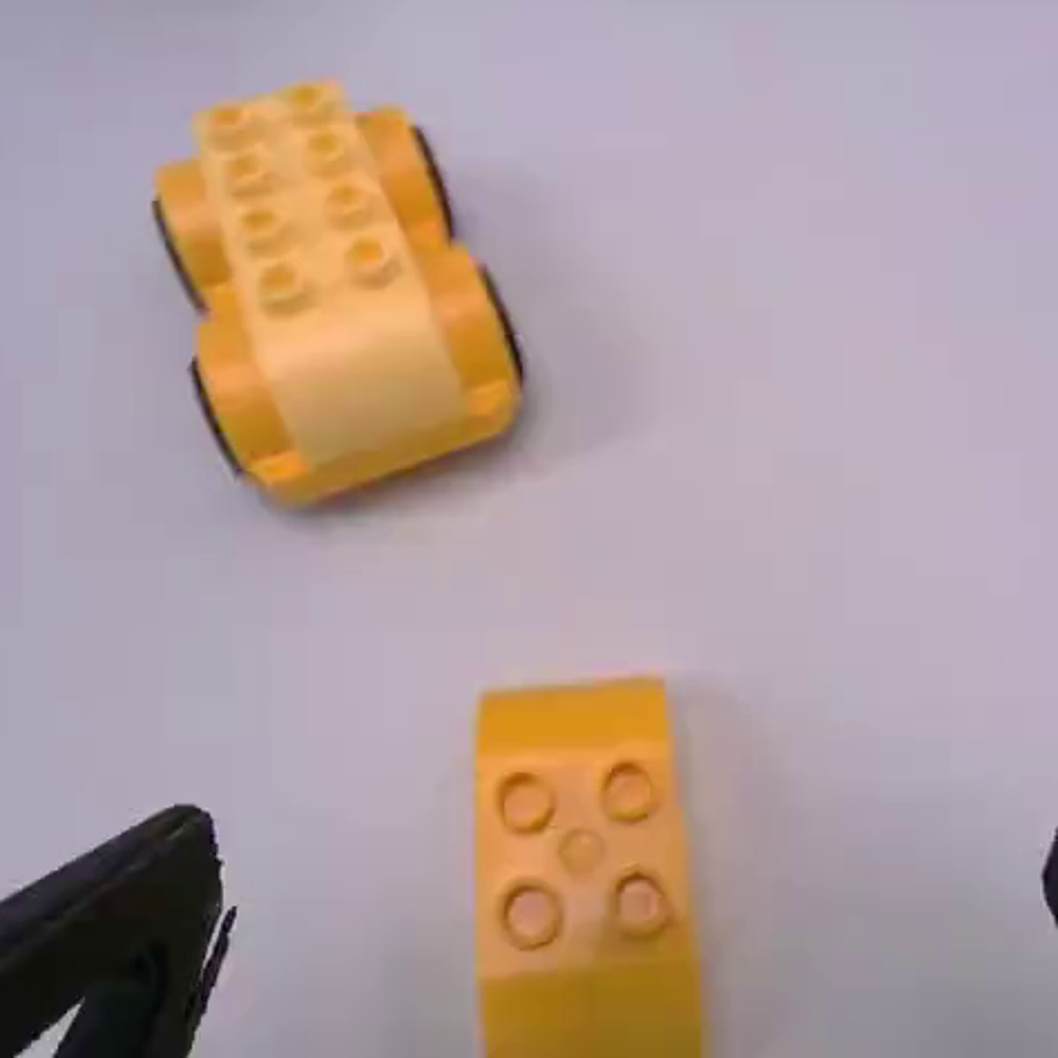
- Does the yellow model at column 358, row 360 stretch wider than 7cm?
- no
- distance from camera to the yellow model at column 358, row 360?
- 15.7cm.
